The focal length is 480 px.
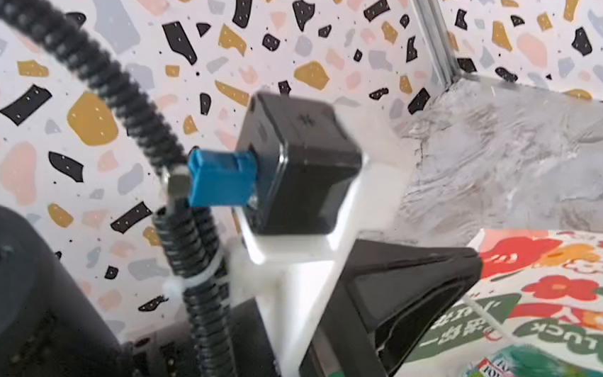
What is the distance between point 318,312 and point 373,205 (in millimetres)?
44

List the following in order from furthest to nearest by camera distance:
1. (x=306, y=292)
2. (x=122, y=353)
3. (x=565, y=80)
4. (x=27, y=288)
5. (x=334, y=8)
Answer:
1. (x=334, y=8)
2. (x=565, y=80)
3. (x=122, y=353)
4. (x=306, y=292)
5. (x=27, y=288)

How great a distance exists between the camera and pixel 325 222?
0.466 feet

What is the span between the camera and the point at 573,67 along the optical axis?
0.674 meters

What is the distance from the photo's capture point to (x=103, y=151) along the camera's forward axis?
27.59 inches

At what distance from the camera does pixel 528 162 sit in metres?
0.641

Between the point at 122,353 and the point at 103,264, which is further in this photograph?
the point at 103,264

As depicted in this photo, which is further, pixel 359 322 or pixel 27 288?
pixel 359 322

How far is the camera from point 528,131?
2.240ft

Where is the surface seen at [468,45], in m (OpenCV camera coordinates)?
(0.310, -0.247, 0.843)

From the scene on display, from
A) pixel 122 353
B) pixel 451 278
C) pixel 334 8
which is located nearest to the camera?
pixel 122 353

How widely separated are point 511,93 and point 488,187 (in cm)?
21.2

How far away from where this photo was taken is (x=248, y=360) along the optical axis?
0.185 m

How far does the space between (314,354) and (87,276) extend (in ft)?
2.089

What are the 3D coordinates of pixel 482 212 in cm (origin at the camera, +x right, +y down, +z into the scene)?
(25.3, 3.1, 62.5)

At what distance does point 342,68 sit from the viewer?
828 millimetres

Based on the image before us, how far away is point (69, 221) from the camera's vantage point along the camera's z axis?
707 millimetres

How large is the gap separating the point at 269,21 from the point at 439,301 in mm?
612

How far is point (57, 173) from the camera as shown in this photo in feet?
2.245

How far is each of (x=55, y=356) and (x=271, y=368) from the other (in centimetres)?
7.4

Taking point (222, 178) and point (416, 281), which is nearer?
point (222, 178)

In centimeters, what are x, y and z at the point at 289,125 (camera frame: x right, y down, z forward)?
(-0.2, -1.6, 13.3)

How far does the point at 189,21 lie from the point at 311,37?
189 millimetres
